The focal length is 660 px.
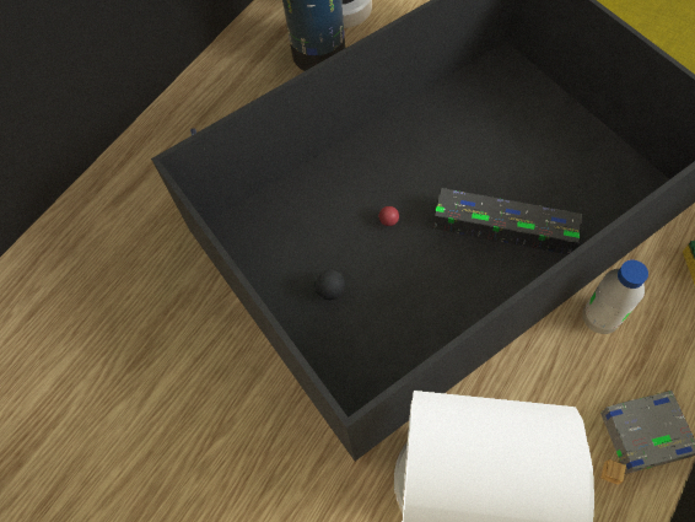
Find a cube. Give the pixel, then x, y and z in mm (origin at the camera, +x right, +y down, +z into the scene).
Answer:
(613, 472), at (301, 239, 737)

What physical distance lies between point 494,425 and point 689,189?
1.854 ft

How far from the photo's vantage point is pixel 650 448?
737 mm

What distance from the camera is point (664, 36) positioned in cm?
229.6

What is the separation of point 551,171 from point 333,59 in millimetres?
355

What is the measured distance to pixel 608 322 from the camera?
800 mm

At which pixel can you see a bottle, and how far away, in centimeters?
[615, 297], 75.2 centimeters

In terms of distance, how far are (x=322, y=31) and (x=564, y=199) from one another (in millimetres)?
435

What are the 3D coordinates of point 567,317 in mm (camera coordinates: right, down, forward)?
(286, 73, 847)

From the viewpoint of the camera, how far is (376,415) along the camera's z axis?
669mm

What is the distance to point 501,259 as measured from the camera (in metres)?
0.888

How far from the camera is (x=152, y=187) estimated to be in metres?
0.979

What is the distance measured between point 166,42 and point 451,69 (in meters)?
0.443

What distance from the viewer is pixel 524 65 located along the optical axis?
3.426ft

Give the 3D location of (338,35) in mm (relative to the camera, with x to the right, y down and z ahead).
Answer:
(-14, -348, 1016)

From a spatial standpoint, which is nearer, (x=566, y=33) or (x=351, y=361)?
(x=351, y=361)

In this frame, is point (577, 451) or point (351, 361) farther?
point (351, 361)

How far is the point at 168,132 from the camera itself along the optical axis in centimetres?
102.6

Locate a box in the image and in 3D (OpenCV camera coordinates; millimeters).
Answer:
[507, 221], at (214, -52, 874)

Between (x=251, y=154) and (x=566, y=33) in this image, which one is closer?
(x=251, y=154)
